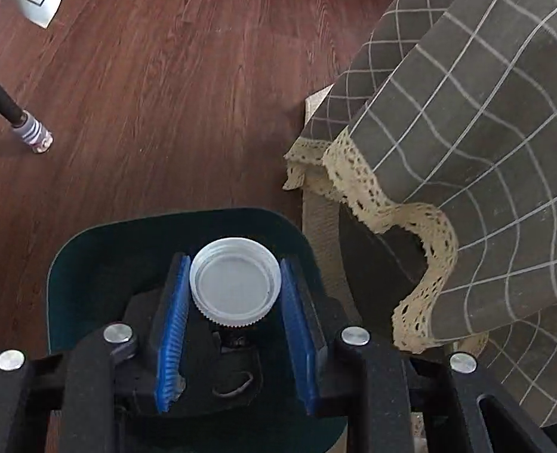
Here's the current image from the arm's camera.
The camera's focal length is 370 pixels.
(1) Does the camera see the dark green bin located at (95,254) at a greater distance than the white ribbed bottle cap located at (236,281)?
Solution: Yes
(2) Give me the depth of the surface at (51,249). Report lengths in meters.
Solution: The z-distance from the camera to the surface at (51,249) is 0.517 m.
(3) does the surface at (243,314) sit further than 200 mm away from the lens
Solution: No
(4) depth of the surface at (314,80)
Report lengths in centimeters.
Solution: In camera coordinates, the surface at (314,80) has a depth of 75.6 cm.
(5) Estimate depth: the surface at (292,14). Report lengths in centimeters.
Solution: Relative to the camera, the surface at (292,14) sits at a depth of 83.6 cm.
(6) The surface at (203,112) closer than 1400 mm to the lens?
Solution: Yes
